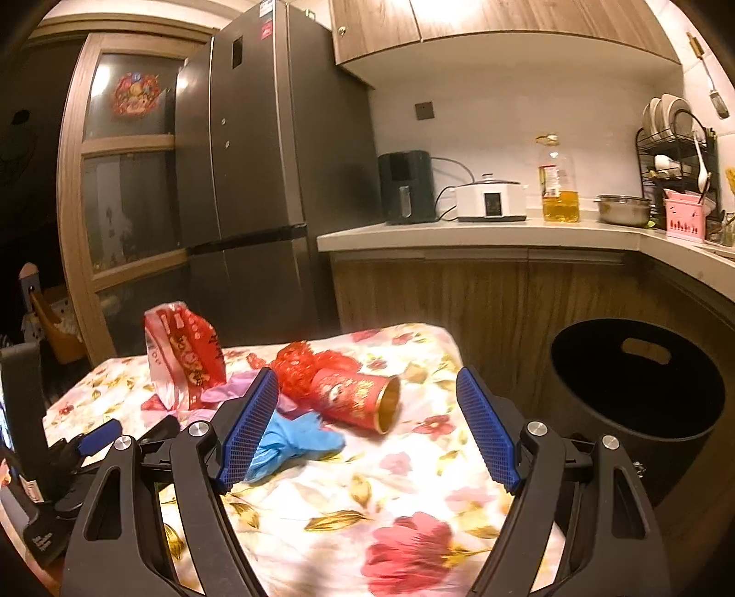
What is the depth value of the tablecloth at (367, 527)? Roughly is fine.
16 cm

Is the counter at (483, 234) at less than 30 cm from the camera? Write 1 for yes and 0 for no.
0

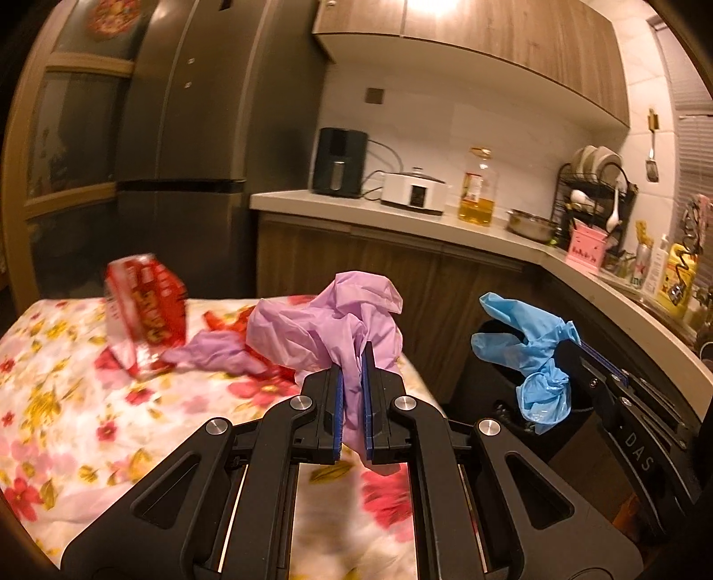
What is the depth value of the spot at (484, 138)? Roughly is fine.
110 cm

Is the spot at (189, 229) at less than 200 cm from the camera? Write 1 for yes and 0 for no.
1

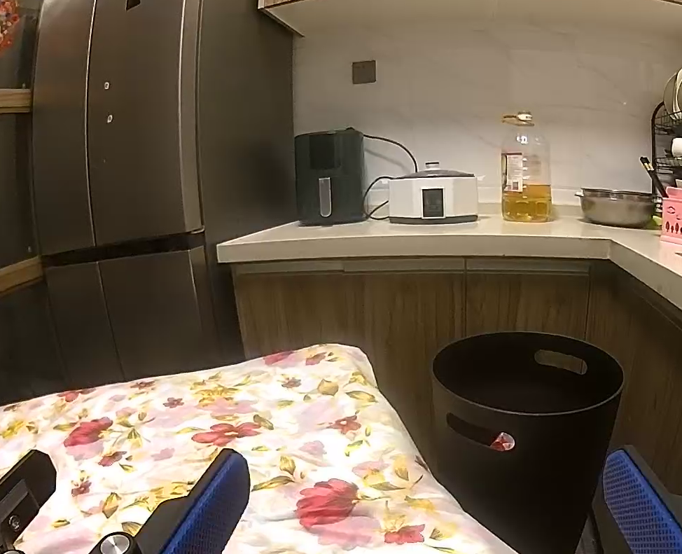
What is the depth value of the black trash bin at (526, 438)? Roughly is fine.
35 cm

Is the air fryer at (329, 179) at less than 310 cm from the camera? Write 1 for yes and 0 for no.
1

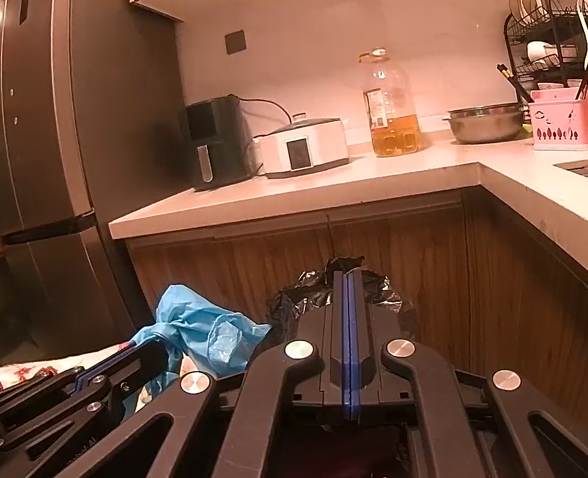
What is the depth value of the spot at (84, 294)? Roughly is fine.
86 cm

Is the pale L-shaped worktop at (457, 166) at less than 25 cm from the camera? Write 1 for yes and 0 for no.
0

